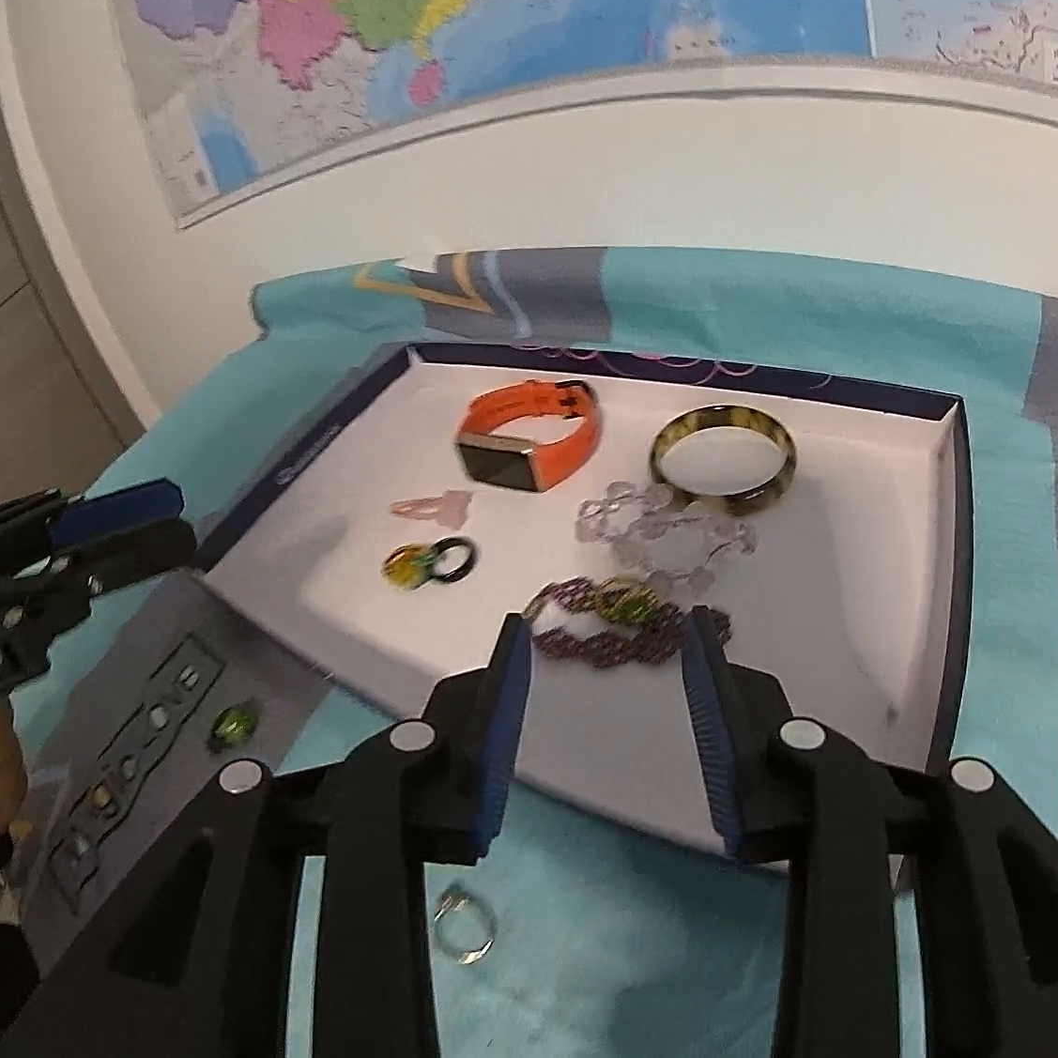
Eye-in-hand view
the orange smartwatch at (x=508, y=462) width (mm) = 63
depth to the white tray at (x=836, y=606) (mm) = 180
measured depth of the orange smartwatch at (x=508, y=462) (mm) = 241
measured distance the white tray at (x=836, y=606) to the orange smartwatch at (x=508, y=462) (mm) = 143
